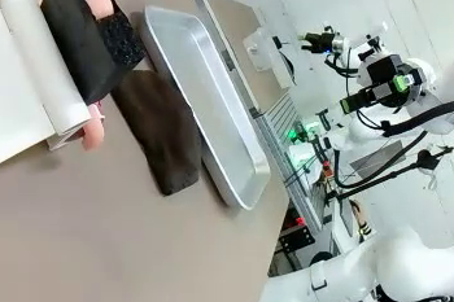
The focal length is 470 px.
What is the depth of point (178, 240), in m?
0.548
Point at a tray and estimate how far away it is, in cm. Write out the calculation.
Pixel: (175, 36)
Edges: (161, 8), (257, 201)
Apparent span = √((257 - 161)² + (201 - 8)²) = 216 px
True span ≈ 36.8 cm
Depth = focal length · true span / apparent span = 470 · 36.8 / 216 = 80.1 cm
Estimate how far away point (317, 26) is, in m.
3.547
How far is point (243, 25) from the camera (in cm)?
255.6
